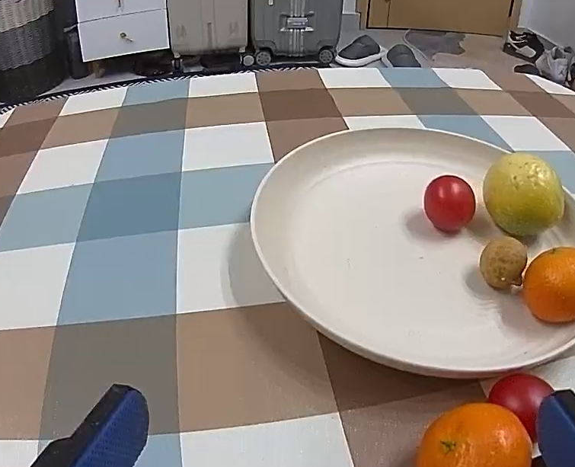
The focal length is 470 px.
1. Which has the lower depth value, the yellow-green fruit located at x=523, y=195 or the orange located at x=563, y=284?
the orange
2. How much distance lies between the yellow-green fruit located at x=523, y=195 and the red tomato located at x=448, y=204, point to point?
about 0.044 m
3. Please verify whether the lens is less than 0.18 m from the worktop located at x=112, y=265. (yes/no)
no
